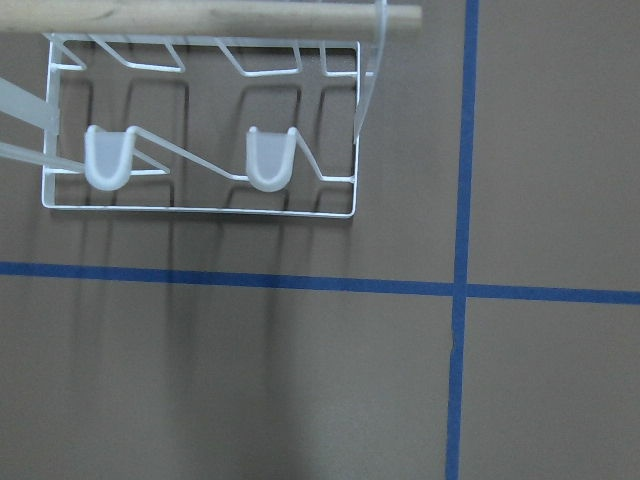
* **the point at (198,365) distance from viewpoint:** 0.35 metres
* **depth reading for the point at (148,189):** 0.35 metres
* **the point at (247,58) depth:** 0.35 metres
